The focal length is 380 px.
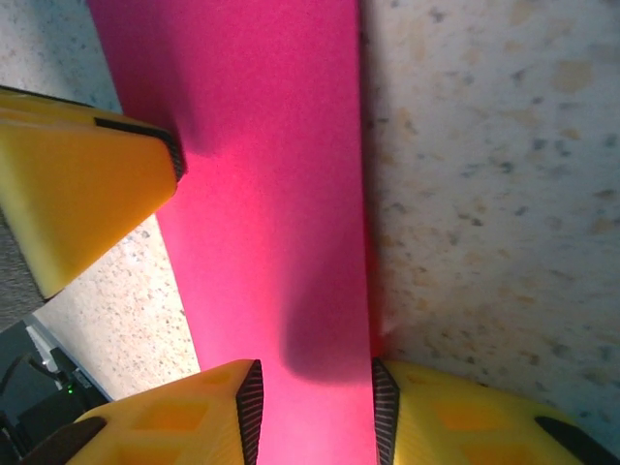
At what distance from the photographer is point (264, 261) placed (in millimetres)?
102

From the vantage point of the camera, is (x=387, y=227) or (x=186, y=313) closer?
(x=387, y=227)

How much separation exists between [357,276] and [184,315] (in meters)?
0.11

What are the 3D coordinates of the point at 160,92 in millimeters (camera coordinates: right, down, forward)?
(-42, -40, 105)

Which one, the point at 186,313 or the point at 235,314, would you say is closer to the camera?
the point at 235,314

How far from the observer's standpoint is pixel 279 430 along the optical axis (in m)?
0.13

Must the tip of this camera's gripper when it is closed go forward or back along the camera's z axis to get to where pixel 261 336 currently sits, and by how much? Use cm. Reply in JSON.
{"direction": "forward", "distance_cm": 2.5}

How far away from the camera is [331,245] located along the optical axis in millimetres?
83

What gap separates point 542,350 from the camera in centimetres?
6.4

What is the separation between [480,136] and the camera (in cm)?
5.7

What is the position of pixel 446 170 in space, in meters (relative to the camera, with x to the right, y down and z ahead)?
(0.022, -0.011, 0.063)

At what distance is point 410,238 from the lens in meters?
0.07

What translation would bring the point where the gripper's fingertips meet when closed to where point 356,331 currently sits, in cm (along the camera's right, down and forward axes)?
(0.9, -1.2, -0.5)

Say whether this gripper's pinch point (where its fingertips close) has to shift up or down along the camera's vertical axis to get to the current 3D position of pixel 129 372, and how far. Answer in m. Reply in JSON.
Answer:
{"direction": "down", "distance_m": 0.067}

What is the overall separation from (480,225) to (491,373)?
31 millimetres

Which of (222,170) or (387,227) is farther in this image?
(222,170)

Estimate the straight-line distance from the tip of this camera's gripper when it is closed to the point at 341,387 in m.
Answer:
0.01

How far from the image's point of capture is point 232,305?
0.12 m

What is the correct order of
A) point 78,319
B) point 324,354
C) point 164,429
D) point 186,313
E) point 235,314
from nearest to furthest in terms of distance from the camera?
point 164,429 < point 324,354 < point 235,314 < point 186,313 < point 78,319

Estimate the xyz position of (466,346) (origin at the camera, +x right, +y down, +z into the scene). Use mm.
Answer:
(31, 22, 74)

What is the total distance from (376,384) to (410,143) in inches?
2.10

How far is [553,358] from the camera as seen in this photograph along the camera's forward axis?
0.06m

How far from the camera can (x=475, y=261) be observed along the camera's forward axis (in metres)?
0.07

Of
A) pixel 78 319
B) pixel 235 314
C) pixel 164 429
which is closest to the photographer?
pixel 164 429

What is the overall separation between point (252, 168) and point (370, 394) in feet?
0.21

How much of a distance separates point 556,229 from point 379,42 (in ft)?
0.13

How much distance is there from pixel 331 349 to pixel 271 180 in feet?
0.15
